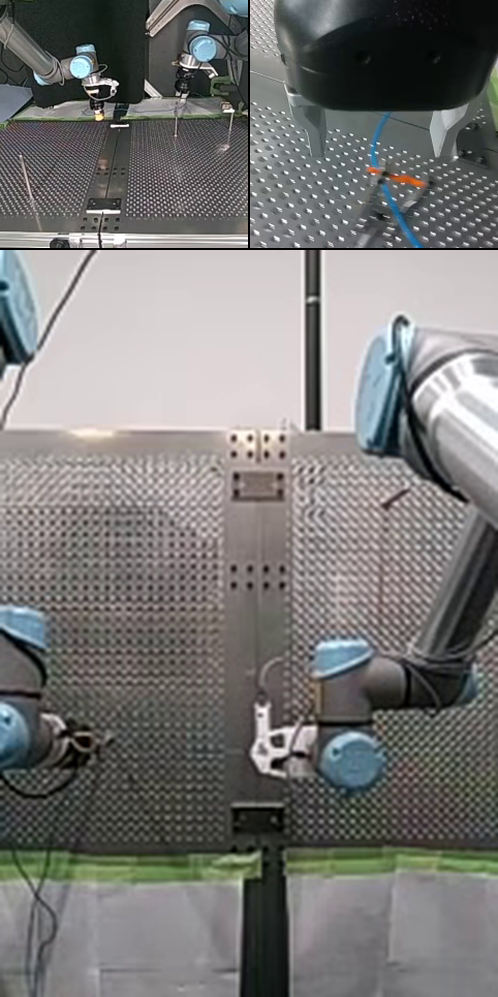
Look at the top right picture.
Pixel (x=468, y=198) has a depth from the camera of 41.6 cm.
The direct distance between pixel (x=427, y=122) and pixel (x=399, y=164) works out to 12.3 cm.
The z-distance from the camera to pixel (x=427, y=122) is 51.6 cm.
